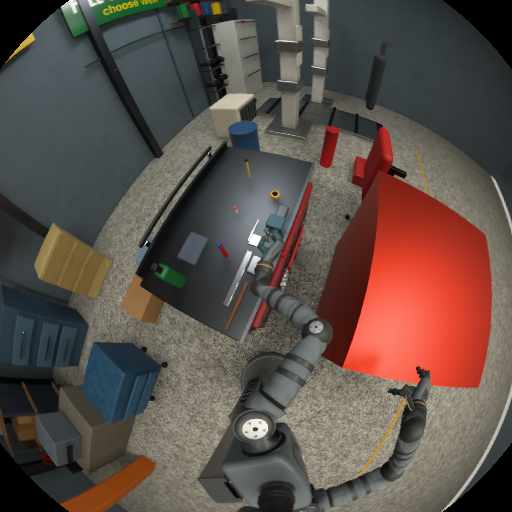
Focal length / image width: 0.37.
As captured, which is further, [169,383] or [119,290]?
[119,290]

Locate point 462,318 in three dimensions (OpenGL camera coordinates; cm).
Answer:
(100.7, -30.5, -49.6)

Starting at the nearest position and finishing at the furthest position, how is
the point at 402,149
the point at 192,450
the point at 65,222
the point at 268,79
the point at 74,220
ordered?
the point at 192,450, the point at 65,222, the point at 74,220, the point at 402,149, the point at 268,79

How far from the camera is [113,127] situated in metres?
1.680

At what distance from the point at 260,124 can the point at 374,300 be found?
3155 mm

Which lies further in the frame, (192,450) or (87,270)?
(87,270)

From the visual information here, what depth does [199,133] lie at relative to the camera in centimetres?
275.6

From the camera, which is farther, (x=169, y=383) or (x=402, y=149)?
(x=402, y=149)

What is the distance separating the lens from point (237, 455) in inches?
10.00

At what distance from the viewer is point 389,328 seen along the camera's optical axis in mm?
562

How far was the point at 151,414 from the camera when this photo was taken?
4.175ft

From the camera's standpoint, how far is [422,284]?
0.598m

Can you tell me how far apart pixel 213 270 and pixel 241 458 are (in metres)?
0.764

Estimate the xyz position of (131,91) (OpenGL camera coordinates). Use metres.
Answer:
(-1.780, 2.352, -1.574)

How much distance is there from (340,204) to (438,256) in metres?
1.426

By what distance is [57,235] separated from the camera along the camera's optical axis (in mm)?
1129

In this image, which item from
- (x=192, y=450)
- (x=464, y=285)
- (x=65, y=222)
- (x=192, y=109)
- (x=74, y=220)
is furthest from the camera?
(x=192, y=109)

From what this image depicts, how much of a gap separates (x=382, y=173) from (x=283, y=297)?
2.961 ft

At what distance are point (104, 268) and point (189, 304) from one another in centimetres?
186.8

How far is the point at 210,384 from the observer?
1396mm

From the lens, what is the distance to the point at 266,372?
1.219m

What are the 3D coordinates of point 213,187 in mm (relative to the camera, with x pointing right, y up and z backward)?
(-258, 416, -1089)

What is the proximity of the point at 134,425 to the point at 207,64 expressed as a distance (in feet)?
17.842
